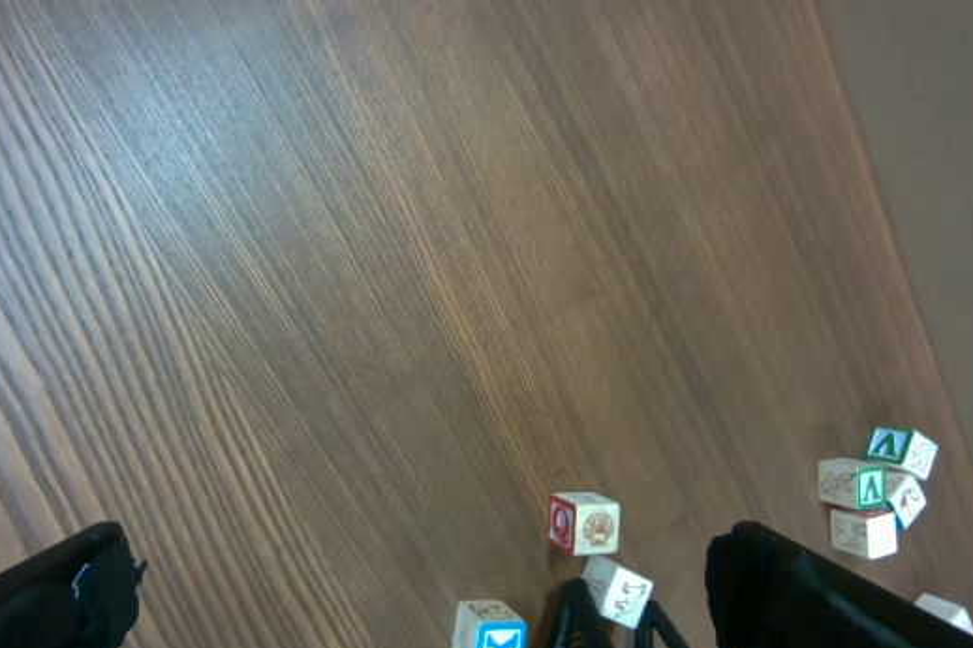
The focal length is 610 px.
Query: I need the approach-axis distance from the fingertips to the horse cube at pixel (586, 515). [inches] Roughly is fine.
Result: 8 in.
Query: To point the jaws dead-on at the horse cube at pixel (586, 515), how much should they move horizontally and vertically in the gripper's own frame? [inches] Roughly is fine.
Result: Right by 4 in; down by 7 in.
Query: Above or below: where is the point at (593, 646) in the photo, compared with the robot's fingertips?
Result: Below.
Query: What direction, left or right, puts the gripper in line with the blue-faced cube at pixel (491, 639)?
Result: Right.
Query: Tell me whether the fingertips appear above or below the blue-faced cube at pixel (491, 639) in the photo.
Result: Above.
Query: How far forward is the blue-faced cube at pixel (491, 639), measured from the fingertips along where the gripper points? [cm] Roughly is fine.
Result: 15 cm.
